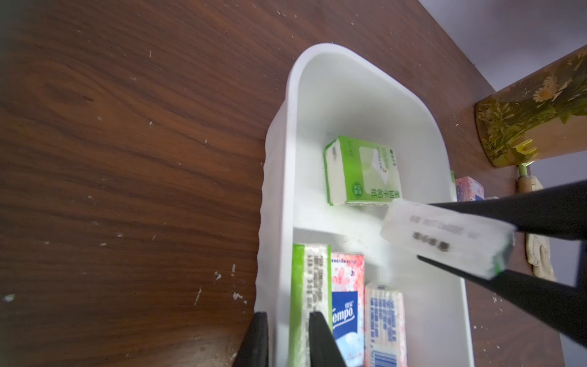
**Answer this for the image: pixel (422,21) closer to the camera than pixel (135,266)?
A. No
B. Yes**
A. No

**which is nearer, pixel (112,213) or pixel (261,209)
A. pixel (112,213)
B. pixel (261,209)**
A. pixel (112,213)

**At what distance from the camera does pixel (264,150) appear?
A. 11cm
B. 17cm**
B. 17cm

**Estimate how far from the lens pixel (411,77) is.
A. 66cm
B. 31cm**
B. 31cm

